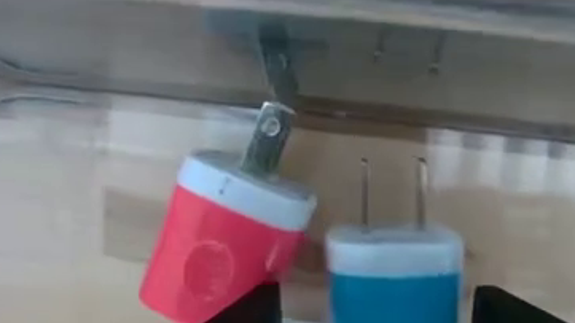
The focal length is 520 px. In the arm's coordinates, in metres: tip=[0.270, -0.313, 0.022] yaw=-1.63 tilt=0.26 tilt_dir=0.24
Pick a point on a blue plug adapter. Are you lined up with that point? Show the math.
Blue plug adapter: pixel (394, 315)
Spot straight below the gripper: (379, 306)
Error right in the image ≈ 0.003 m
Error up in the image ≈ -0.002 m
Image right, in the arm's axes = (cos(yaw), sin(yaw)) = (cos(-1.63), sin(-1.63)) = (-0.059, -0.998)
Image up, in the arm's axes = (-sin(yaw), cos(yaw)) = (0.998, -0.059)
Move = error right · image right + error up · image up = 0.003 · (-0.059, -0.998) + (-0.002) · (0.998, -0.059) = (-0.002, -0.003) m
Goal = tip + move = (0.270, -0.313) + (-0.002, -0.003) = (0.268, -0.316) m
Distance to move = √((-0.002)² + (-0.003)²) = 0.004 m
Lined up (within 0.02 m)? 0.004 < 0.02, so yes
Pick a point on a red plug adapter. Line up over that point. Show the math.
Red plug adapter: pixel (217, 252)
Spot straight below the gripper: (379, 306)
Error right in the image ≈ -0.034 m
Error up in the image ≈ 0.011 m
Image right, in the arm's axes = (cos(yaw), sin(yaw)) = (cos(-1.63), sin(-1.63)) = (-0.059, -0.998)
Image up, in the arm's axes = (-sin(yaw), cos(yaw)) = (0.998, -0.059)
Move = error right · image right + error up · image up = -0.034 · (-0.059, -0.998) + 0.011 · (0.998, -0.059) = (0.013, 0.033) m
Goal = tip + move = (0.270, -0.313) + (0.013, 0.033) = (0.283, -0.280) m
Distance to move = √(0.013² + 0.033²) = 0.035 m
Lined up before the move (within 0.02 m)? 0.035 ≥ 0.02, so no
